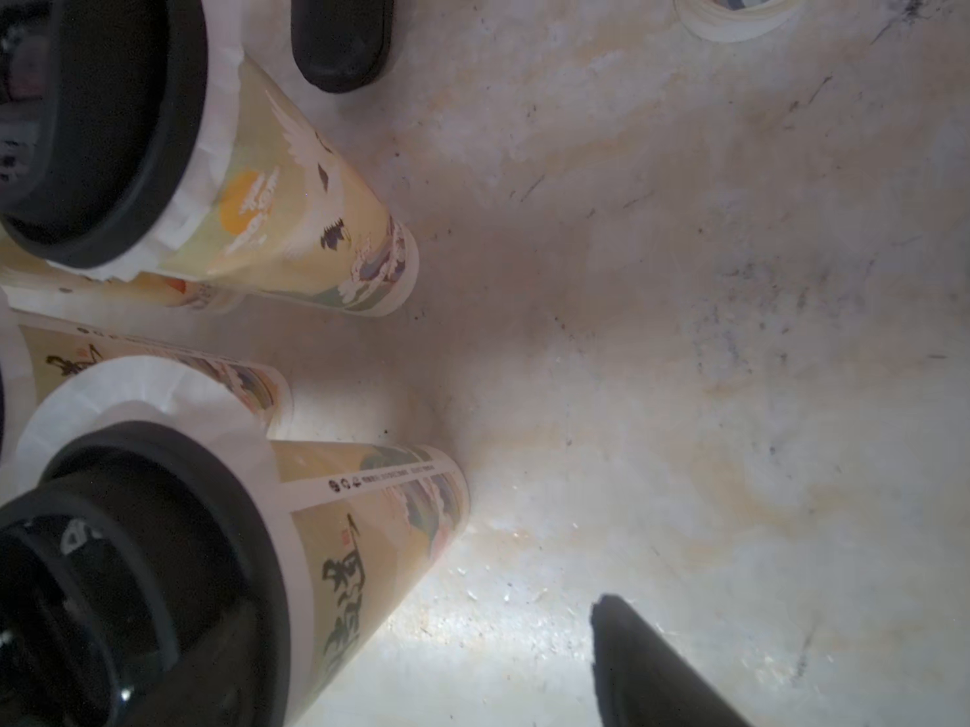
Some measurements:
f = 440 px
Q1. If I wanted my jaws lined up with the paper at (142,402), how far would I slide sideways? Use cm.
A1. 6.6 cm left.

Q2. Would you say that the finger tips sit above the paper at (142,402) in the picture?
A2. No.

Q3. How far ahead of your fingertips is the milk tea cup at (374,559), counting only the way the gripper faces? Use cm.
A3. 3.2 cm.

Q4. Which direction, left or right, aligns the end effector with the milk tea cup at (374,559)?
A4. Left.

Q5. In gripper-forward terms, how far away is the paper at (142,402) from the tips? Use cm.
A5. 2.8 cm.

